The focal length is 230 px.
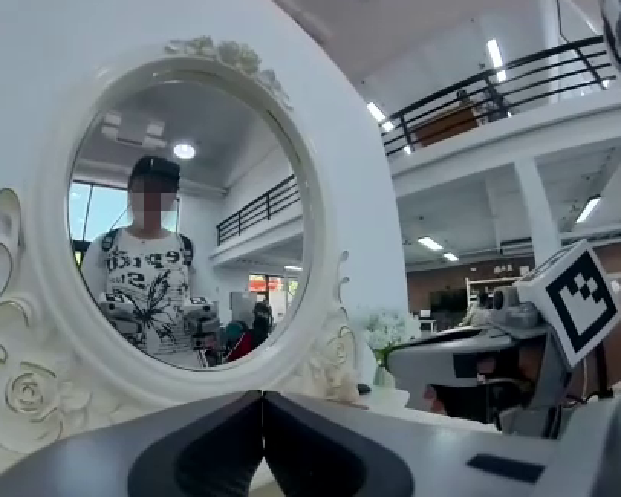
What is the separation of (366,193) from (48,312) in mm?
909

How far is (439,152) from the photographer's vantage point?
302.0 centimetres

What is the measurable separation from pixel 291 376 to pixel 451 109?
447.0 centimetres

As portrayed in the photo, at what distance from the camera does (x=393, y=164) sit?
3507 millimetres

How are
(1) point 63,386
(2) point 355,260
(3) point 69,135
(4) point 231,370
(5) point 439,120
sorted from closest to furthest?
(1) point 63,386
(3) point 69,135
(4) point 231,370
(2) point 355,260
(5) point 439,120

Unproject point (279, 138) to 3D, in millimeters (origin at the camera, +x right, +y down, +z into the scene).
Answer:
(-72, -283, 569)

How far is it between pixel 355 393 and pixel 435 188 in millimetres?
3455

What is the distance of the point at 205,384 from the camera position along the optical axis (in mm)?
251

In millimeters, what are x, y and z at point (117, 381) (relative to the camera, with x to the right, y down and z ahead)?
(-211, 146, 173)

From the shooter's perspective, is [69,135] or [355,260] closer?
[69,135]

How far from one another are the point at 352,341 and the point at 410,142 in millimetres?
3997

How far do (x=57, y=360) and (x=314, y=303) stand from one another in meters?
0.419

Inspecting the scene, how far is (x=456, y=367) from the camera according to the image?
15.1 centimetres

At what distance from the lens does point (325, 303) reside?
47.1cm

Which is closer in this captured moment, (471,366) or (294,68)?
(471,366)

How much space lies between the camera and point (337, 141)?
774mm

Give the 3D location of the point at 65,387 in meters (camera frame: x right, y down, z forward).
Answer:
(-0.254, 0.143, 0.130)

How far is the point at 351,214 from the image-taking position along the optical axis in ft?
2.267

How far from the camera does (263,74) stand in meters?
0.508

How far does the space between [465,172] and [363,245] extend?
3.029 m

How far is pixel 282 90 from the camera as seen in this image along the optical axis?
0.549 metres

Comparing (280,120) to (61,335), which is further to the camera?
(280,120)

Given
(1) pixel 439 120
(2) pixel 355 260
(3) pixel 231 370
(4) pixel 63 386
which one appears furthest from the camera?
(1) pixel 439 120
